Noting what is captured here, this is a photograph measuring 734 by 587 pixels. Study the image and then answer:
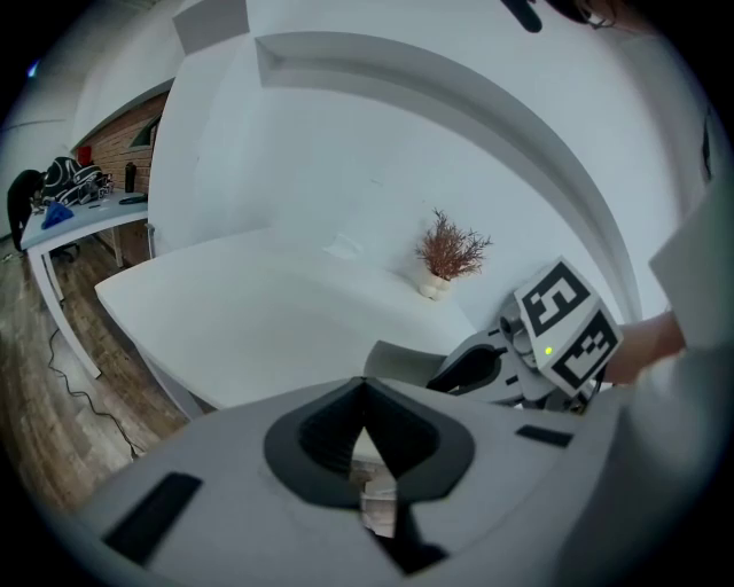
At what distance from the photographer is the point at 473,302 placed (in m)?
0.69

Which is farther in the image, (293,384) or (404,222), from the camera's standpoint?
(404,222)

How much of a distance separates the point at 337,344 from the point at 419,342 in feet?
0.55

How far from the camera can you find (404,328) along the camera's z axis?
355 millimetres

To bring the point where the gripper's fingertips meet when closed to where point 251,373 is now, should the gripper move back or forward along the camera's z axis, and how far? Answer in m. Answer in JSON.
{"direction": "forward", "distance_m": 0.049}

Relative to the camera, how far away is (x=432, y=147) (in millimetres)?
462

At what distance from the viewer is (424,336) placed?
0.35 meters

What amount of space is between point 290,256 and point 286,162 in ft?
1.28

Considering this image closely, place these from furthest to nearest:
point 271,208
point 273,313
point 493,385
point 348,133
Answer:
point 271,208, point 348,133, point 273,313, point 493,385

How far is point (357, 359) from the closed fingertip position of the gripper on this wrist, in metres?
0.14

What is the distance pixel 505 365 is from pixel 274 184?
2.604ft

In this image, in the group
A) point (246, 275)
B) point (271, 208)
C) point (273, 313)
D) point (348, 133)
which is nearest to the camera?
point (273, 313)

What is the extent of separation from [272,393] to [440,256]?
54.0cm

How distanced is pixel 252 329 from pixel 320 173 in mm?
569

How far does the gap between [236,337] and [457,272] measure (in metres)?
0.57

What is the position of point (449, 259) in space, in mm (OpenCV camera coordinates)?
(258, -105, 503)

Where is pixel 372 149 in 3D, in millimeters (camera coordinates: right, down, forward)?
(21, -485, 483)

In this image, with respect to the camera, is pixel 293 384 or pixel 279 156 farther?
pixel 279 156

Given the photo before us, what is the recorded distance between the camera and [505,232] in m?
0.56

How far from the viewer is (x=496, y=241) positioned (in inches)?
22.65

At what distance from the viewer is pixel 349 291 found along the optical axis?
405mm

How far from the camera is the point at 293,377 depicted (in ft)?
0.58

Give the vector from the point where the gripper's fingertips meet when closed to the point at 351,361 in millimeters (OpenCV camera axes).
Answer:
(-28, 42, 120)

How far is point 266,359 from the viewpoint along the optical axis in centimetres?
18.1

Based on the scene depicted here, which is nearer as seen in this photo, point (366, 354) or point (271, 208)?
point (366, 354)

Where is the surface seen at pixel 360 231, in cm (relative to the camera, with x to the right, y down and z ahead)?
(-1.9, -22.8, 60.7)

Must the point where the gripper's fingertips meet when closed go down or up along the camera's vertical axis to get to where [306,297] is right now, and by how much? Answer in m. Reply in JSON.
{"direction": "up", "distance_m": 0.046}
